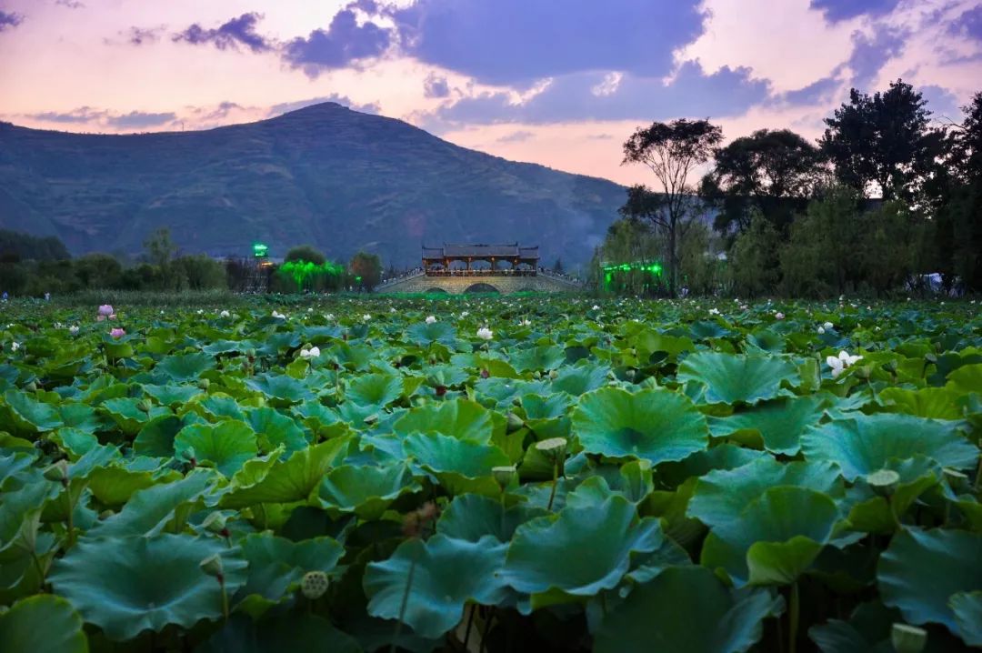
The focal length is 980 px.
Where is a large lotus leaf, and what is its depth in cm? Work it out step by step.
Position in the image: (145, 582)
Endpoints: (53, 587), (244, 578)
Size in pixels = sqrt((244 - 53)^2 + (587 - 578)^2) = 191 px
Physical size: about 50.0 cm
Distance from the camera = focal length * physical size / size in pixels = 980 * 50.0 / 191 = 256.5 cm
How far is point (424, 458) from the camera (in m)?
2.62
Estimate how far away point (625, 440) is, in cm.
265.0
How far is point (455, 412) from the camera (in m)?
2.66
